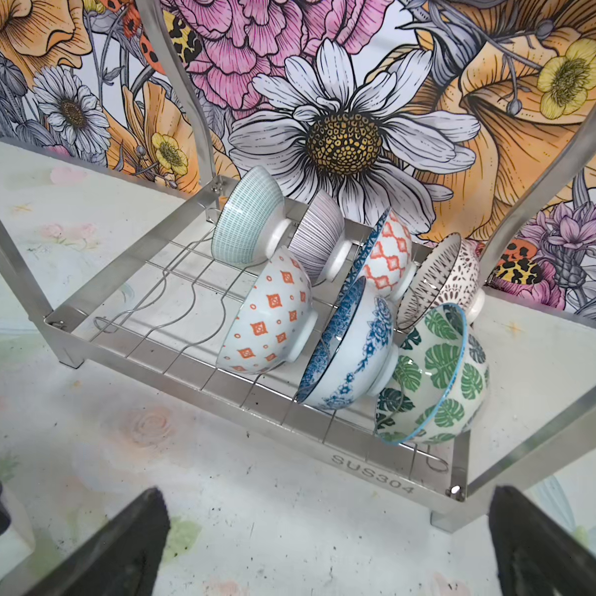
> Say whether the arm needs to shift left or right to align with the green leaf bowl @ 434,376.
right
> I need the approach-axis distance from the fingertips to the green leaf bowl @ 434,376.
around 0.201 metres
